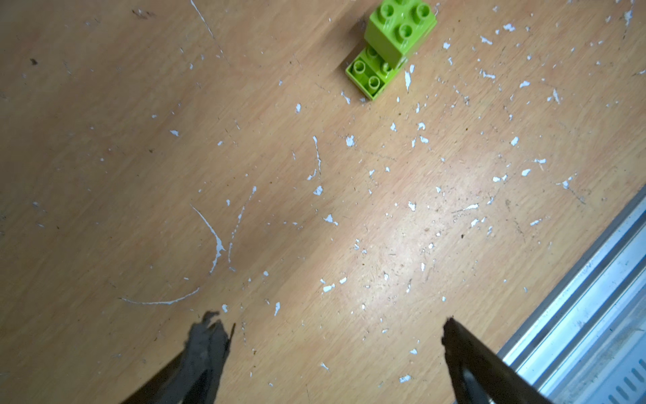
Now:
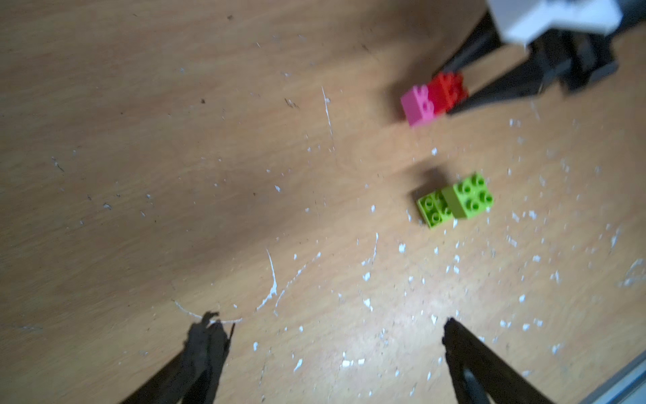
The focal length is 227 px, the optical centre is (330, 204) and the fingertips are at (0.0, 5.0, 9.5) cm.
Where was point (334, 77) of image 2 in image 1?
out of view
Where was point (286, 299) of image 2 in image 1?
[238, 250]
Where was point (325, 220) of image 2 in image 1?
[246, 147]
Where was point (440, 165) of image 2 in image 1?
[368, 11]
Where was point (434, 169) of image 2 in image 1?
[361, 20]
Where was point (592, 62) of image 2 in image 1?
out of view
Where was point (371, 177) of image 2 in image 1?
[284, 69]
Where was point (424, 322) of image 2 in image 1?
[402, 213]
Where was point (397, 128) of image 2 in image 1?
out of view
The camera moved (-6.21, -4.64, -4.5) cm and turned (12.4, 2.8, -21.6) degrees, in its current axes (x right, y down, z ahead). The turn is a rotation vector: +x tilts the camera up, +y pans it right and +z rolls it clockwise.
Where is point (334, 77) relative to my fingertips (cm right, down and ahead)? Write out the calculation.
Match in image 1: out of view, so can't triangulate
Depth ≈ 27.0 cm
Right of the camera ≈ 0.5 cm
Down from the camera ≈ -14.2 cm
Offset = (right, down, depth) − fingertips = (0.5, -14.2, 27.0) − (0.0, 5.0, 9.5) = (0.5, -19.2, 17.5) cm
Would closing now pinch that exact spot? no
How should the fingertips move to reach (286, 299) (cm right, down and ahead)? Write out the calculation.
Match in image 1: (238, 250)
Lens distortion: small
Corrected for the turn = (238, 250) rotated by (-12.4, -2.8, 21.6) degrees = (199, 261)
Parallax in x = 199 − 286 = -87 px
Pixels from centre = 199 − 330 = -131 px
Depth = (focal length × move right − pixels from centre × move ahead) / parallax = (227 × (-6.21) − (-131) × (-4.5)) / (-87) = (-1409.67 − 589.5) / (-87) = -1999.17 / (-87) = 23.0 cm
Right of the camera ≈ -4.5 cm
Down from the camera ≈ 9.0 cm
Offset = (right, down, depth) − fingertips = (-4.5, 9.0, 23.0) − (0.0, 5.0, 9.5) = (-4.5, 4.0, 13.5) cm
Would closing now pinch that exact spot? no
